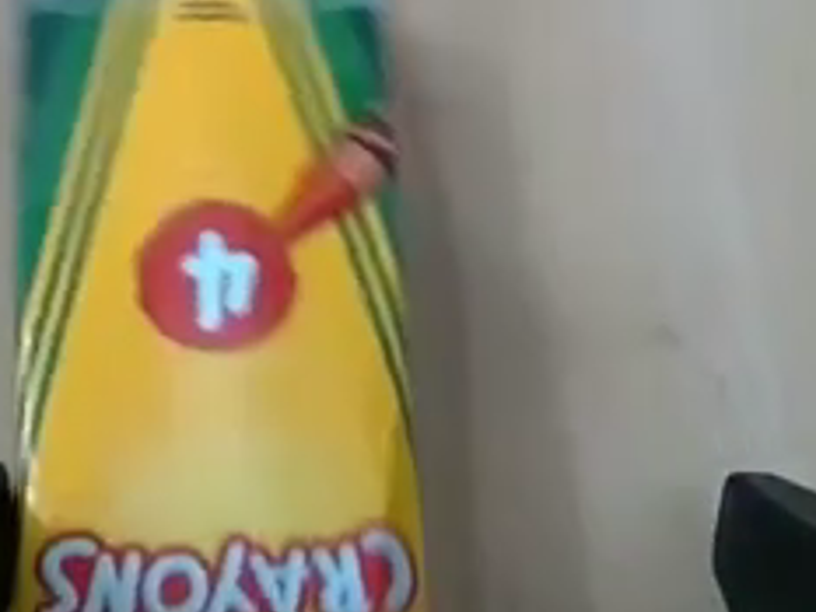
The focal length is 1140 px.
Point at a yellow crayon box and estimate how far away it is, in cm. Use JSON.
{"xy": [225, 403], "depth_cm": 10.0}
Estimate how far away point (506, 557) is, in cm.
11.2
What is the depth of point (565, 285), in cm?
12.0
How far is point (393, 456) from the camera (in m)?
0.101
